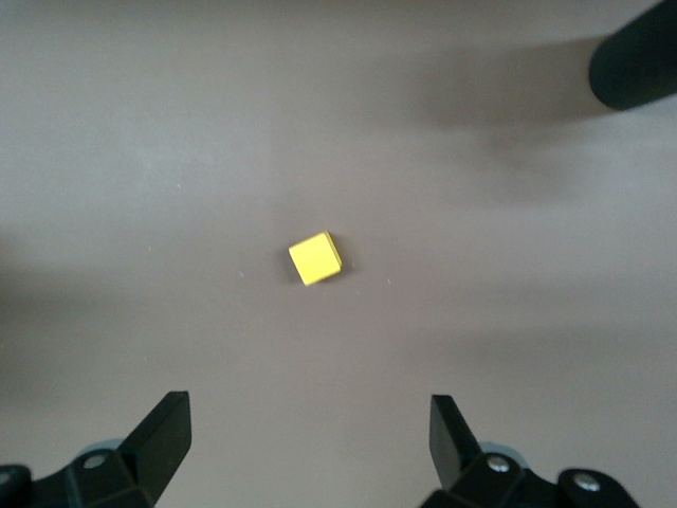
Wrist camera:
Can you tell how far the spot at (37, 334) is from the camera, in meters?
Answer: approx. 0.581 m
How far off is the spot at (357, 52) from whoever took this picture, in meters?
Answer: approx. 0.510 m
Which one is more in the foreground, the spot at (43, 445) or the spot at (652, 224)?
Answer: the spot at (652, 224)
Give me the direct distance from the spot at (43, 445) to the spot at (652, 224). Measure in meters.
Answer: approx. 0.908 m
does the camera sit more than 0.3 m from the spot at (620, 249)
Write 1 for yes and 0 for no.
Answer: 1
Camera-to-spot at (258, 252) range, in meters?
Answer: approx. 0.552 m
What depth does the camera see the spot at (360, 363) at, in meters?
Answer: approx. 0.566 m
